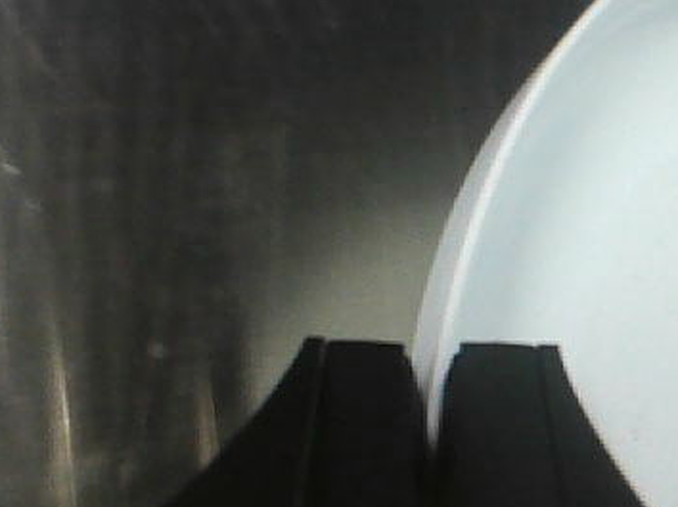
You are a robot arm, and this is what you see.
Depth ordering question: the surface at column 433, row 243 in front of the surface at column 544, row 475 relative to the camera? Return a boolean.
False
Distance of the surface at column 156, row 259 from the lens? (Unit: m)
0.234m
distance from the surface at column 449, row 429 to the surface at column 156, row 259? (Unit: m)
0.149m
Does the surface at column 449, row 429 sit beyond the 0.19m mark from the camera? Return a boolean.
False
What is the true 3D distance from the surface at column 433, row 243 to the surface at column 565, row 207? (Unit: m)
0.104m
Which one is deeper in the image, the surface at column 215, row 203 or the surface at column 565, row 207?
The surface at column 215, row 203
